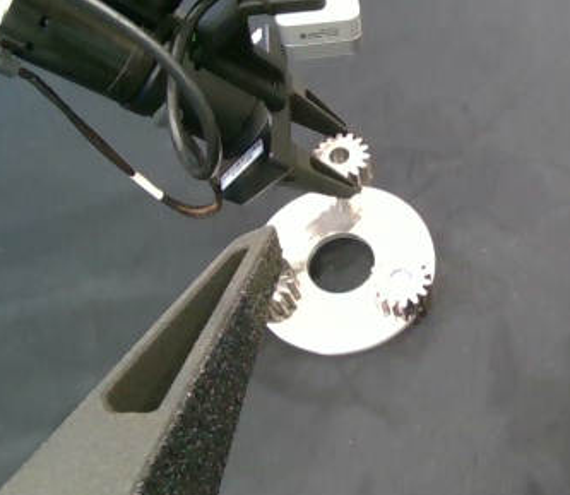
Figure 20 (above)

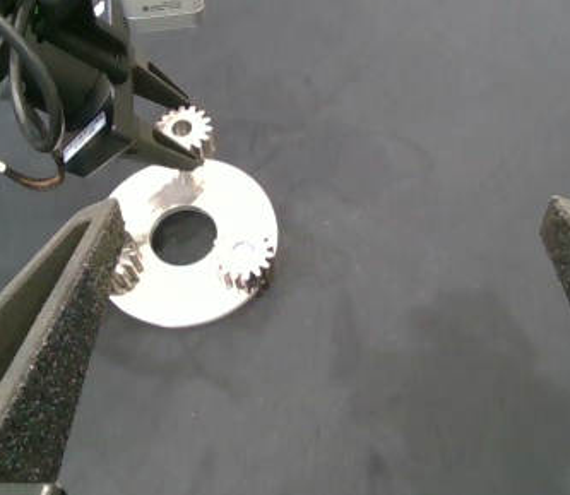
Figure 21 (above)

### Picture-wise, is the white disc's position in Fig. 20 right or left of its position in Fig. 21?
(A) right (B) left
(A) right

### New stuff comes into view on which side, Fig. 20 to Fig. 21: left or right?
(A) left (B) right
(B) right

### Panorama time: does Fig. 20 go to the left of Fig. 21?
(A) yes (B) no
(A) yes

